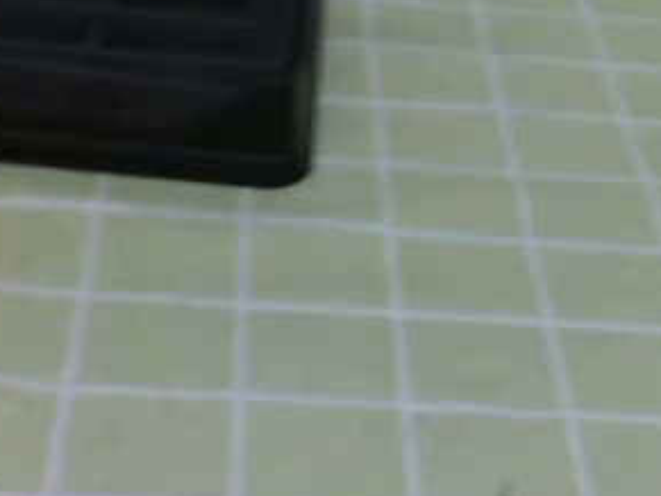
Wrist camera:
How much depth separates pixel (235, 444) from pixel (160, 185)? 3.2 in
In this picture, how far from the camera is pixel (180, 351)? 16.5 in
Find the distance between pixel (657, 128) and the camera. 21.5 in
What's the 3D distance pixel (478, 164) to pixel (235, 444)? 6.6 in
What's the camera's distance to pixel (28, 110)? 18.1 in
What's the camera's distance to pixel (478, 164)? 20.1 in
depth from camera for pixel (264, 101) 18.6 in
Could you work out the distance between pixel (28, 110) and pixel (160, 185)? 2.0 in
